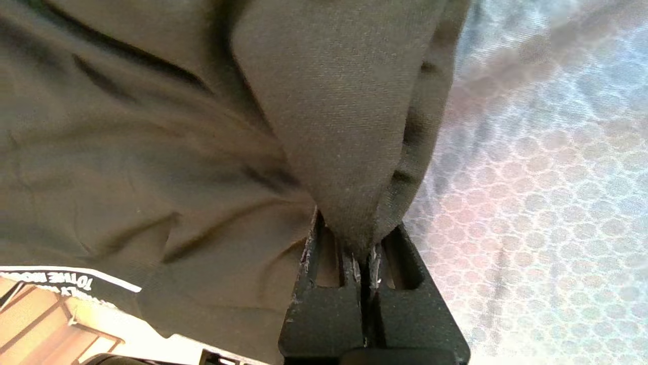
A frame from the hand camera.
**Question:** Taking depth into account, what's the distance between the shirt at pixel (339, 126) and the spot at (226, 107), in millimeters?
**Answer:** 42

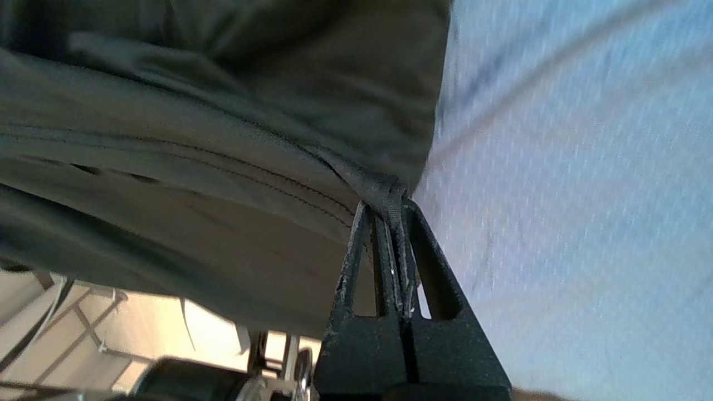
**Question:** Taking depth into account, what's the distance between the stitched hem at pixel (223, 166) and the spot at (685, 205), in millimeters?
**Answer:** 241

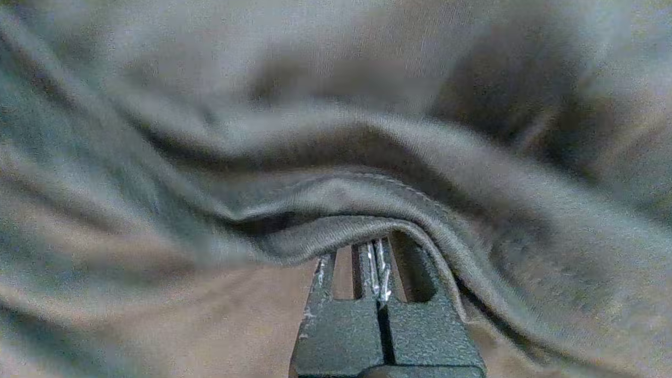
**Question:** Taking depth into account, what's the distance between the spot at (188, 147) and the spot at (146, 65), in millimeters?
**Answer:** 31

